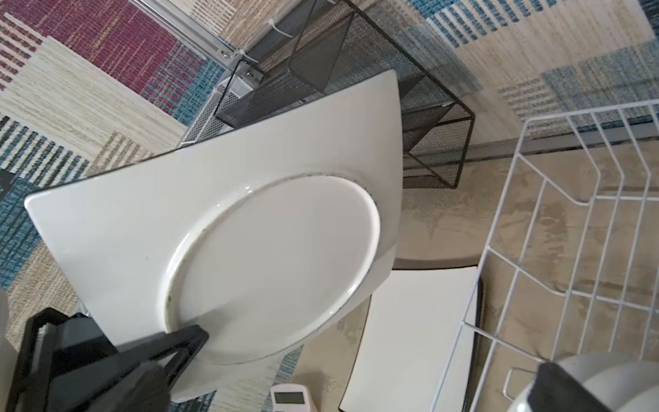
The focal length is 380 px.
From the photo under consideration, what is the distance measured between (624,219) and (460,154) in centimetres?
22.1

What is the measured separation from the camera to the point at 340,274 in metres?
0.27

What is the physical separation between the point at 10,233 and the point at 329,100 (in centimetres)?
66.0

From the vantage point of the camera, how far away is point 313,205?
0.23 m

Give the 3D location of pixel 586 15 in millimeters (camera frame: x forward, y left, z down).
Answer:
(384, -282, -195)

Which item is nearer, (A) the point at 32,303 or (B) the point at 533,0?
(B) the point at 533,0

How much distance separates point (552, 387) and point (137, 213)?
18.7cm

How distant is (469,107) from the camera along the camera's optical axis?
1.979ft

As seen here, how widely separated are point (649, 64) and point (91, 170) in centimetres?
83.2

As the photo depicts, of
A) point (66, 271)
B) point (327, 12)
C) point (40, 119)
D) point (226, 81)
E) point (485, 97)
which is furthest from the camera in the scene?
point (226, 81)

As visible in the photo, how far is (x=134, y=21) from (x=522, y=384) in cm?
83.0

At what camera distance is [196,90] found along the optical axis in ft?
2.54

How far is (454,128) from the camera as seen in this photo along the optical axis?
0.61 metres

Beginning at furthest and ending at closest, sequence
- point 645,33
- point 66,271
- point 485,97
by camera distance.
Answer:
point 485,97
point 645,33
point 66,271

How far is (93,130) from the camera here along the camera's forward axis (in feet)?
2.24

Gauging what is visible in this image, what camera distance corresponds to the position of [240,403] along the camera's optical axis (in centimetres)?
82.8

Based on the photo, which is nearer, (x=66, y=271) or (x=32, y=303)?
(x=66, y=271)

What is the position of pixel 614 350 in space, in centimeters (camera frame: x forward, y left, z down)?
(37.8, -28.8, 13.5)

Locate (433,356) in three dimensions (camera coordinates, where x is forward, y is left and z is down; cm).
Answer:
(51.9, -14.1, 18.6)

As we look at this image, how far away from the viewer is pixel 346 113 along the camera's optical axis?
0.716 feet

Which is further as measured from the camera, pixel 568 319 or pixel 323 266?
pixel 568 319

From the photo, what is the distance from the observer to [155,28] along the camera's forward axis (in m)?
0.73

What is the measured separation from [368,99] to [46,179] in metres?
0.65
